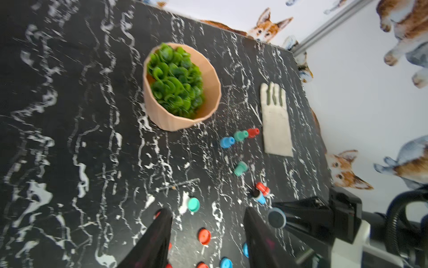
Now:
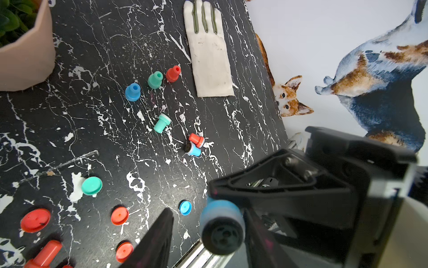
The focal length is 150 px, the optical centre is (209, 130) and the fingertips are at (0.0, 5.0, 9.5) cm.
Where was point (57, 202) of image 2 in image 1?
[172, 210]
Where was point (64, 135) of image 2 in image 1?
[185, 163]
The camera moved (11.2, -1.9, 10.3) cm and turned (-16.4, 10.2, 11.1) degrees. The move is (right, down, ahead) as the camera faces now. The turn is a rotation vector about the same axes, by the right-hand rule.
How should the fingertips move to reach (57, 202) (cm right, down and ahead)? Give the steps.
In image 1: (172, 210)
Lens distortion: small
Corrected for the turn = (172, 210) rotated by (16.4, -10.2, -11.1) degrees = (159, 171)
Disparity in x = 159 − 57 = 102 px
Pixels from centre = 159 − 209 = -50 px
Depth = (focal length × move right − pixels from centre × move ahead) ÷ disparity = (150 × 11.2 − (-50) × 10.3) ÷ 102 = (1680 − (-515)) ÷ 102 = 2195 ÷ 102 = 21.5 cm
Right of the camera ≈ -21.9 cm
Down from the camera ≈ 9.6 cm
Offset = (right, down, depth) − fingertips = (-21.9, 9.6, 21.5) − (0.0, 5.0, 9.5) = (-21.9, 4.6, 12.0) cm
Would closing now pinch that exact spot? no
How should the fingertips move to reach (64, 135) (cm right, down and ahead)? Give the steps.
In image 1: (185, 163)
Lens distortion: small
Corrected for the turn = (185, 163) rotated by (16.4, -10.2, -11.1) degrees = (160, 127)
Disparity in x = 160 − 64 = 96 px
Pixels from centre = 160 − 209 = -49 px
Depth = (focal length × move right − pixels from centre × move ahead) ÷ disparity = (150 × 11.2 − (-49) × 10.3) ÷ 96 = (1680 − (-504.7)) ÷ 96 = 2184.7 ÷ 96 = 22.8 cm
Right of the camera ≈ -22.1 cm
Down from the camera ≈ 0.6 cm
Offset = (right, down, depth) − fingertips = (-22.1, 0.6, 22.8) − (0.0, 5.0, 9.5) = (-22.1, -4.4, 13.3) cm
Would closing now pinch that exact spot? no
